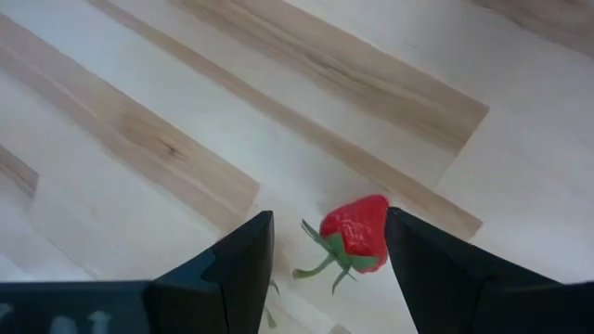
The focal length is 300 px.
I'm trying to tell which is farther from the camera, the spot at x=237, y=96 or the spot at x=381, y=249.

the spot at x=237, y=96

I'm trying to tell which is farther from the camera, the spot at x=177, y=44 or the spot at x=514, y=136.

the spot at x=177, y=44

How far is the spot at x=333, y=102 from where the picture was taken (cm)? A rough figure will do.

15 centimetres

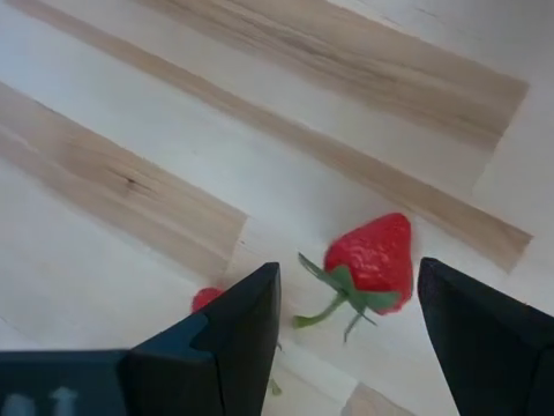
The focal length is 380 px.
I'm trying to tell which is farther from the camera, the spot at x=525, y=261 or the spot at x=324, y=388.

the spot at x=324, y=388

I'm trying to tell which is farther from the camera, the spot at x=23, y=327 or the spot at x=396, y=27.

the spot at x=23, y=327

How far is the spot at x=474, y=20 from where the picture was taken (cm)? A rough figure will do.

11 centimetres

